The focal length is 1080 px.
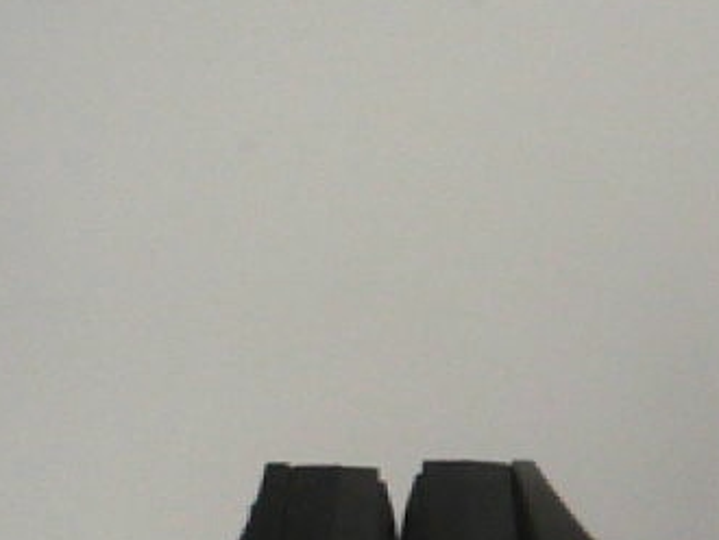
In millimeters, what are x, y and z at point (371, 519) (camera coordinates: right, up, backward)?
(1, -23, -98)

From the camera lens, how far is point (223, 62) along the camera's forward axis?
2.791 ft

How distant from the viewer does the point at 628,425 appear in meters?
0.821

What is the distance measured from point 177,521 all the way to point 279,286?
19.7 cm

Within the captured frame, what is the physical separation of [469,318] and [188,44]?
307 millimetres

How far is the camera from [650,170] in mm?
827

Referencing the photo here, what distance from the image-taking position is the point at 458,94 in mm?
838

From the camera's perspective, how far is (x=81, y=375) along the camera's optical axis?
2.800 feet

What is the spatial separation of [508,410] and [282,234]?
222 mm

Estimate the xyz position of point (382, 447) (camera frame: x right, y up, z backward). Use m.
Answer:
(0.018, -0.137, -0.834)

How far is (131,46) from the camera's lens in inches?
33.71

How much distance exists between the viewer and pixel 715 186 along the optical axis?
82.4cm

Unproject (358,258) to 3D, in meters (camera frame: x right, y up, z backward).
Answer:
(0.000, 0.009, -0.840)

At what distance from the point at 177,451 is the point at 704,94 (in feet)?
1.610

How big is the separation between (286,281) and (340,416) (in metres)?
0.113

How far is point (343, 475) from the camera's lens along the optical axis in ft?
0.346

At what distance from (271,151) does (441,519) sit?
761mm

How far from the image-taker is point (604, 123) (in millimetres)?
830
